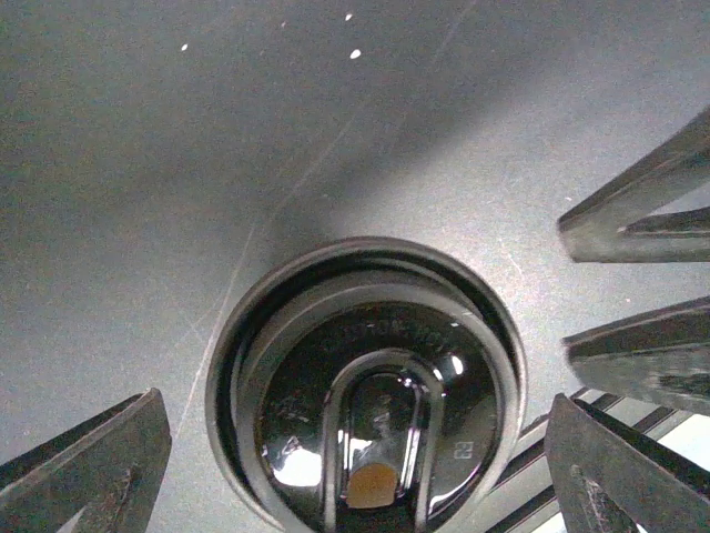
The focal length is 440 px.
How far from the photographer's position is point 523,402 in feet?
0.382

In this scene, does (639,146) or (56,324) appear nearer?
(56,324)

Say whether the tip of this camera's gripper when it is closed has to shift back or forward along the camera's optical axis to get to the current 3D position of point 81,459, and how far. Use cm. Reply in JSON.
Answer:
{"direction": "back", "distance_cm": 2.8}

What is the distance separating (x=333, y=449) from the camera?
107 millimetres

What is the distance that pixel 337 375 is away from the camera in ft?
0.343

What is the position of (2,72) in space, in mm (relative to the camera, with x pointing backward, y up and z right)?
(-189, 86, -155)

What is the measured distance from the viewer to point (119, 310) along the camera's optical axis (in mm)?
209

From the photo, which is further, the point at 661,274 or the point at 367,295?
the point at 661,274

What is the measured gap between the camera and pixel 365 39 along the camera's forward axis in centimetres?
21.2

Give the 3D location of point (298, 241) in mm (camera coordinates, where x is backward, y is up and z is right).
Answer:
(-219, 14, -29)

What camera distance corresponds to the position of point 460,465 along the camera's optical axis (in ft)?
0.371

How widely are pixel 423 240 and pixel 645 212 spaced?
0.415ft

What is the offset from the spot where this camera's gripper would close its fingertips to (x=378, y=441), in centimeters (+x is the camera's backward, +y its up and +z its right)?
(-1.5, -1.1, 0.5)

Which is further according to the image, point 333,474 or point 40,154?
point 40,154

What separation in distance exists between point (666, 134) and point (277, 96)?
0.711 ft

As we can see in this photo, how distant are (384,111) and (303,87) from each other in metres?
0.041

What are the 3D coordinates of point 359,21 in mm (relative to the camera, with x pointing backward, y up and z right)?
(-210, 120, 2)

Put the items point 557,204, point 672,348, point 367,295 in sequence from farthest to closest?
1. point 557,204
2. point 367,295
3. point 672,348

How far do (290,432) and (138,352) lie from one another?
0.465 ft

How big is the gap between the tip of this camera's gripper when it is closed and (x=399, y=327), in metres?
0.023

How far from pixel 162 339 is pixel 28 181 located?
0.094m

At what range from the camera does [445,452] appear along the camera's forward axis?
112 millimetres

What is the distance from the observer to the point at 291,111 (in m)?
0.210

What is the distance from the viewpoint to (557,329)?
0.816 ft

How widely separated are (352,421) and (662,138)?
9.78 inches

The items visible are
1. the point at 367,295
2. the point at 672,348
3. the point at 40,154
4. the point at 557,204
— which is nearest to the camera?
the point at 672,348

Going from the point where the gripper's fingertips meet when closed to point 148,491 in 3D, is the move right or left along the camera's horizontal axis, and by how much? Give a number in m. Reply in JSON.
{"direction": "left", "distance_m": 0.043}
